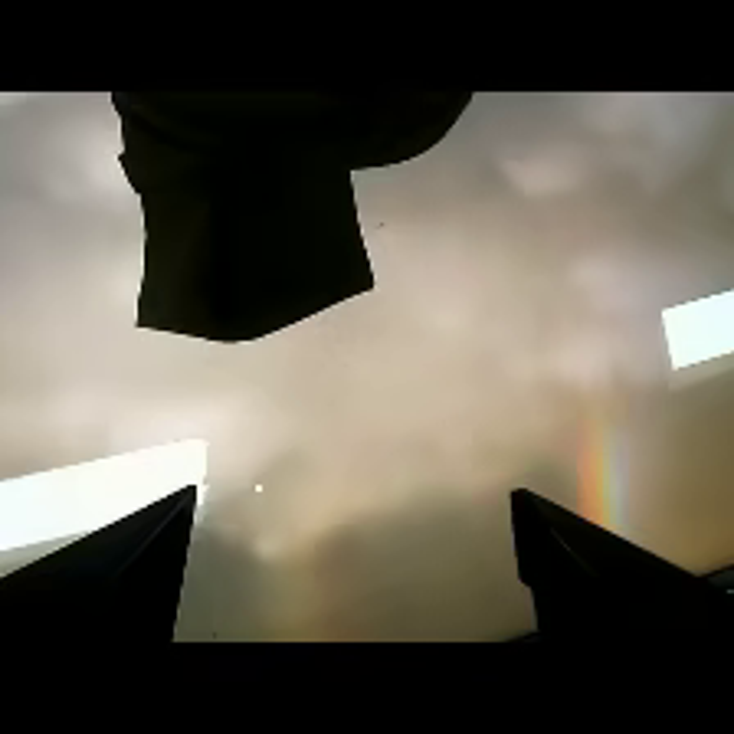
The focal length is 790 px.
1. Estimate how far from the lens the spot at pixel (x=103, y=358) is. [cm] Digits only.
38.6
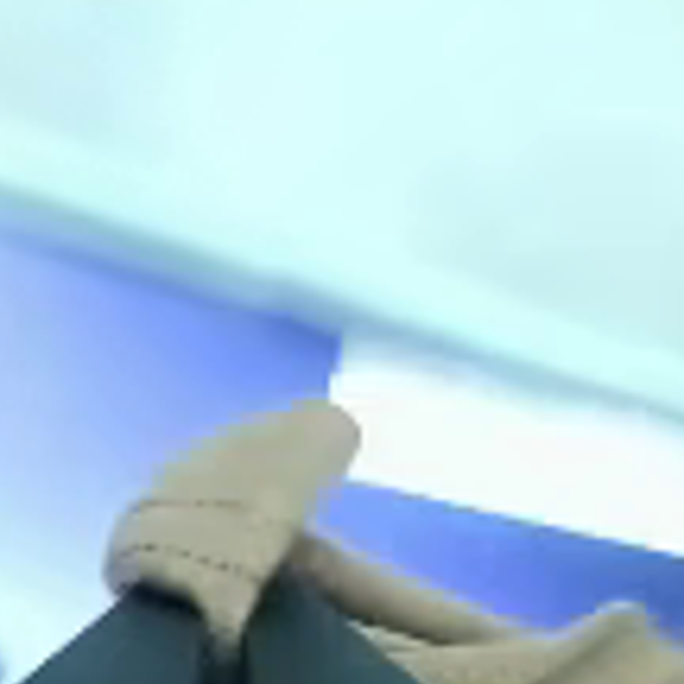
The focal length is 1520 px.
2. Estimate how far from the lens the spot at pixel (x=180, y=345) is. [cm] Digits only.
99.9
